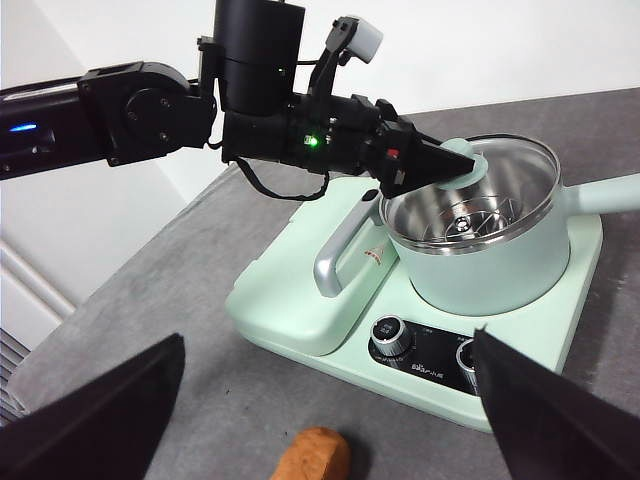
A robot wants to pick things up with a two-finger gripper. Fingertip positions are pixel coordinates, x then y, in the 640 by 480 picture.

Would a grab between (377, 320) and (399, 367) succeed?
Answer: Yes

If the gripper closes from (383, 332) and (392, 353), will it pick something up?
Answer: No

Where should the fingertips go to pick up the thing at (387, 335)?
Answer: [[360, 333], [425, 352]]

